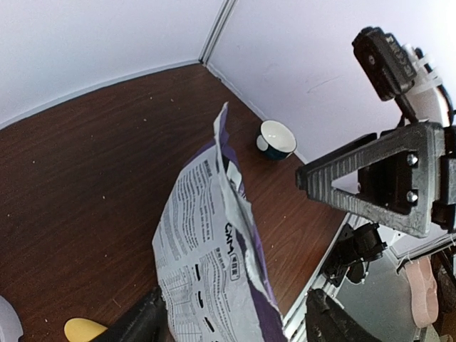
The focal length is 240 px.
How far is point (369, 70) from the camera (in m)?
0.15
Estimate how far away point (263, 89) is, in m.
0.75
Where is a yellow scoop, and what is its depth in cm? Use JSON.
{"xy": [80, 329], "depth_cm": 26.8}
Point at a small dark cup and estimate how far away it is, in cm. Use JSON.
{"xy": [276, 140], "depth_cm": 62.5}
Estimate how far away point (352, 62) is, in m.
0.53
